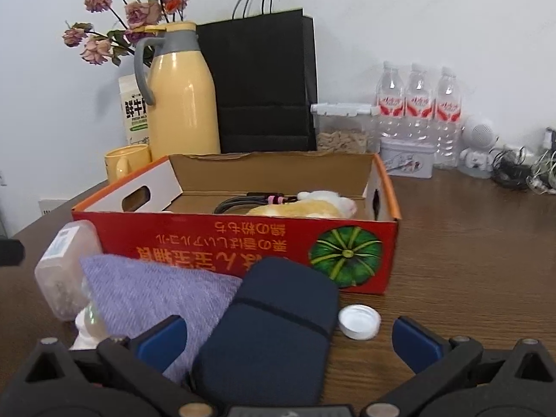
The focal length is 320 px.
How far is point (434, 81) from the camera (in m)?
0.574
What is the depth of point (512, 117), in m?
0.563
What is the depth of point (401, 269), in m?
0.305
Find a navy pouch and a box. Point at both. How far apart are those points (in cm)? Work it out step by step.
Navy pouch: at (265, 354), depth ≈ 16.2 cm
Box: at (184, 186), depth ≈ 50.2 cm
Gap across the image ≈ 22.3 cm
Depth gap = 50.2 - 16.2 = 34.0 cm
Total distance = √(gap across the image² + depth gap²) = √(22.3² + 34.0²) = 40.7 cm
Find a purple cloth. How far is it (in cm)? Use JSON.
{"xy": [134, 294], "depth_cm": 17.0}
